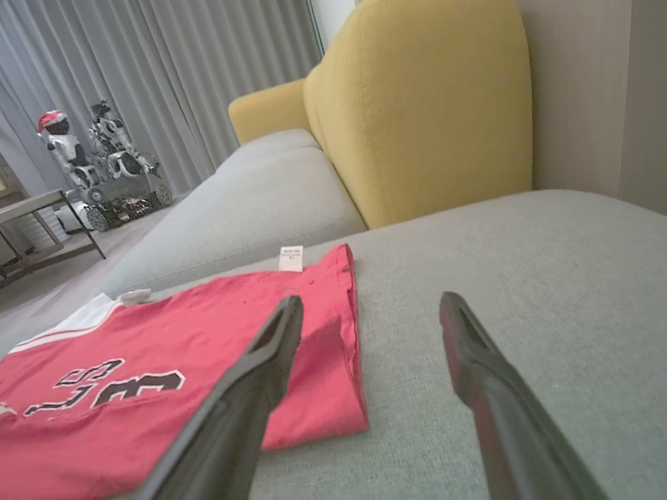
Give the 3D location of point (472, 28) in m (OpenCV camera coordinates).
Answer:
(0.204, -0.324, 0.504)

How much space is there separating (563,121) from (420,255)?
1.234 feet

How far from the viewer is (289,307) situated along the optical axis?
0.101 m

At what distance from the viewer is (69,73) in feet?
10.872

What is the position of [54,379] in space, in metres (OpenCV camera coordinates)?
(-0.264, 0.123, 0.334)

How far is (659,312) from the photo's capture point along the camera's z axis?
0.672 ft

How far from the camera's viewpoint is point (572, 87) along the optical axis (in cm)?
48.5

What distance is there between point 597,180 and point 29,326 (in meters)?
2.111

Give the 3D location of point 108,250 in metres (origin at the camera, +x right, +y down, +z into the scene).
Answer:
(-1.513, 0.008, 2.447)

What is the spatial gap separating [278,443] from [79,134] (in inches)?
164.87

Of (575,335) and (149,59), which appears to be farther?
(149,59)

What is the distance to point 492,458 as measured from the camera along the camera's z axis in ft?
0.208

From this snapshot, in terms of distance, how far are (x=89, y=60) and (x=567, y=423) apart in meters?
4.269

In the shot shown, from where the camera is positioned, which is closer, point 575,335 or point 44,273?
point 575,335

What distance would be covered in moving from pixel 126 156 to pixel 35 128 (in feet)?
3.401

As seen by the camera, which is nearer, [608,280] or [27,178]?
[608,280]

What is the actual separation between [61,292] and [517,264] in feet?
7.375

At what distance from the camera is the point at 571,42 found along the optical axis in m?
0.469

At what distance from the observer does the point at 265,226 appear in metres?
0.700

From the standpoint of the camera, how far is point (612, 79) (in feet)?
1.377

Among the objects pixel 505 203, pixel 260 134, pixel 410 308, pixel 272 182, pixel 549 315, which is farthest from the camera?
pixel 260 134

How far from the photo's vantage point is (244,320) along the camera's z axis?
321 mm

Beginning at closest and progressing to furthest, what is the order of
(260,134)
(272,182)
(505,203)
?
1. (505,203)
2. (272,182)
3. (260,134)
